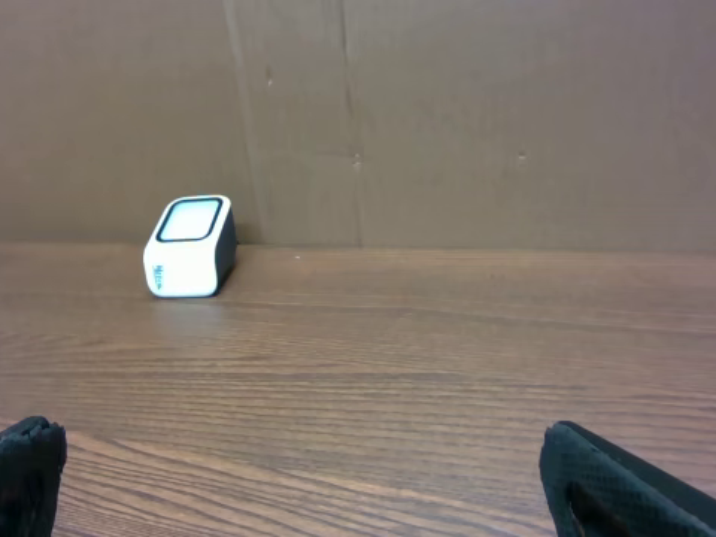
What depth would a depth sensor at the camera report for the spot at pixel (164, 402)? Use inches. 15.5 inches.
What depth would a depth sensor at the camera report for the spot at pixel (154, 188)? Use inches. 28.0 inches.
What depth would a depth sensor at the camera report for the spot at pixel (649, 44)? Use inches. 19.4 inches.
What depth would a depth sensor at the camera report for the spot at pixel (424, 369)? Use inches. 16.2 inches.
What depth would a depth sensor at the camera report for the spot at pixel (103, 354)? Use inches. 18.3 inches.
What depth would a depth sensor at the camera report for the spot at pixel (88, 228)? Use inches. 30.9 inches.
